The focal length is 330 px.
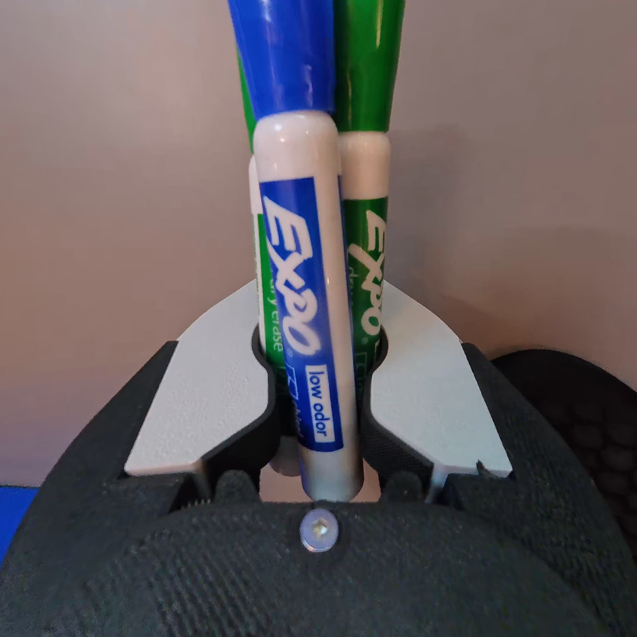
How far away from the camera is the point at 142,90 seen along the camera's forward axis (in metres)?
0.135

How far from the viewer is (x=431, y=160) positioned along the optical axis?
0.449 ft

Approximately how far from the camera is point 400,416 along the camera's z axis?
2.88 inches

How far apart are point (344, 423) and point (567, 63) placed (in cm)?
15.6

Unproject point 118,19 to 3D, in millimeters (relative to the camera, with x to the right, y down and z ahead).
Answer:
(-79, -118, 126)

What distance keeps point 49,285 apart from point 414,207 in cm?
18.9

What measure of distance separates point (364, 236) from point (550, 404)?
14.0cm

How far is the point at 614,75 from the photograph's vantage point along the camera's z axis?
12.0 cm

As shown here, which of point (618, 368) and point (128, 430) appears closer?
point (128, 430)

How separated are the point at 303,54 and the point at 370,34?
1.7 centimetres

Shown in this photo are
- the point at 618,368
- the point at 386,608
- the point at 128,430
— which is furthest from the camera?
the point at 618,368

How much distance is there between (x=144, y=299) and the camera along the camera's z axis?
17.3 centimetres

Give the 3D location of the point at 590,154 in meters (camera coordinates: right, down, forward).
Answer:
(0.111, -0.067, 0.131)

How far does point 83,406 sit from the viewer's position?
0.204 metres

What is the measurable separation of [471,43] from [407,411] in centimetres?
13.9

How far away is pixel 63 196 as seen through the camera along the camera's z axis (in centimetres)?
15.5

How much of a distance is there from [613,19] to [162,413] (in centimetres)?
19.5

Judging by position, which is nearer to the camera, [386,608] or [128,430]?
[386,608]

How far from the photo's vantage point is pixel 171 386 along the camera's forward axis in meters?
0.080

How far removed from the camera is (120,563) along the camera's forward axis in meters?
0.048

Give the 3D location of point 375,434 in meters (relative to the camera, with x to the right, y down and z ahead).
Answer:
(0.012, 0.025, 0.072)

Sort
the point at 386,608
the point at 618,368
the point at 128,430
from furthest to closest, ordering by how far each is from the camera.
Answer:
the point at 618,368, the point at 128,430, the point at 386,608
